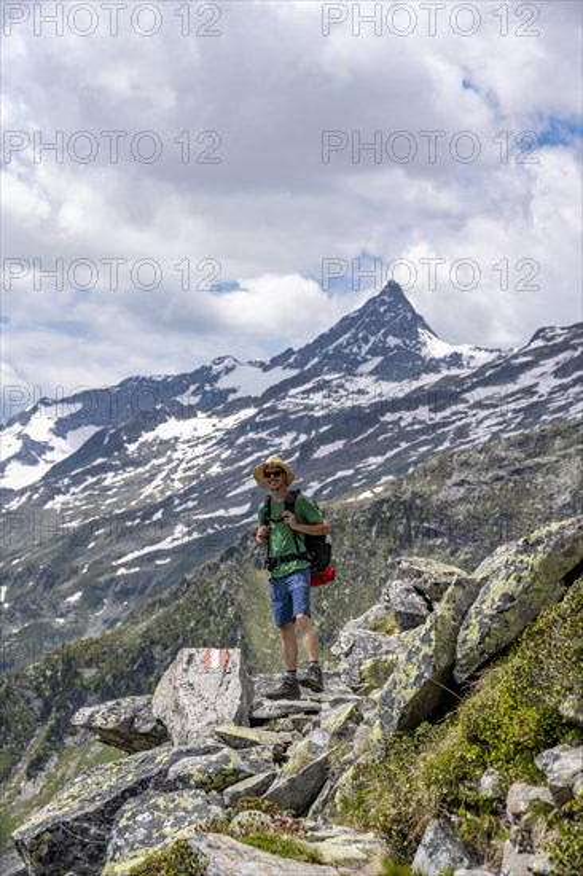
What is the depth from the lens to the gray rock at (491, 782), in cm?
932.0
